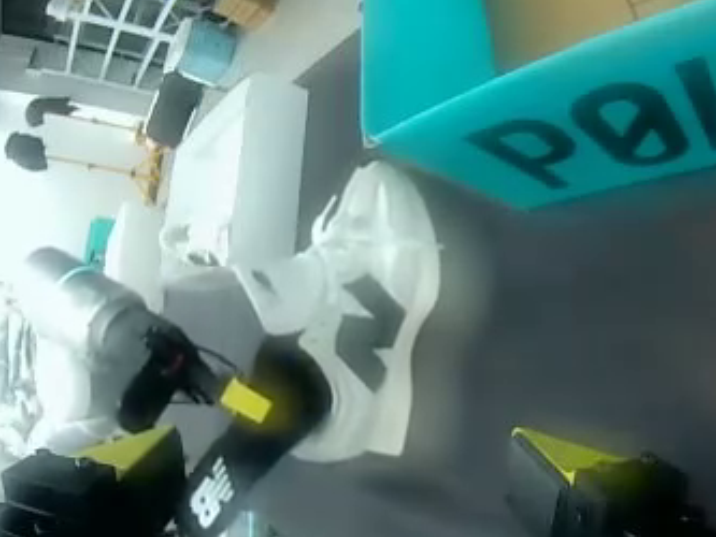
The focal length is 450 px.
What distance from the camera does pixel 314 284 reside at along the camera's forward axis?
1.224ft

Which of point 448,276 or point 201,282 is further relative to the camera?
point 201,282

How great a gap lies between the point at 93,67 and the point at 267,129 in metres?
5.071

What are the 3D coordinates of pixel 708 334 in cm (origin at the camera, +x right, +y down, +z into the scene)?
(21.4, 3.9, 21.4)

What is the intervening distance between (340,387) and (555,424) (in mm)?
177

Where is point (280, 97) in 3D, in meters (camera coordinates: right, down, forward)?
(-0.111, -0.247, 0.617)

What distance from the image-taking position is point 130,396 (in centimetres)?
36.6

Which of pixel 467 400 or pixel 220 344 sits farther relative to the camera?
pixel 220 344

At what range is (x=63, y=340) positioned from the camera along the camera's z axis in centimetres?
42.4

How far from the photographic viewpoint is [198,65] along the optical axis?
331.8cm

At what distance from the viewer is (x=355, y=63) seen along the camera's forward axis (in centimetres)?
56.0

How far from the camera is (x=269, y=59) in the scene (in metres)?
2.815

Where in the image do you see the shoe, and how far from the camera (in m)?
(377,278), 0.389 m

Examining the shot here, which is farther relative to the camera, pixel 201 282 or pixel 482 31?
pixel 201 282

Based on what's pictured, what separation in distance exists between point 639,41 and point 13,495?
0.745 feet

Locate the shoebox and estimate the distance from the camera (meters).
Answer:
[689, 106], 0.163 meters

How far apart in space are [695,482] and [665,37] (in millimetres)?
250

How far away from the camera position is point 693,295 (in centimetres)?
22.6

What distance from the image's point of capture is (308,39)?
2.408m
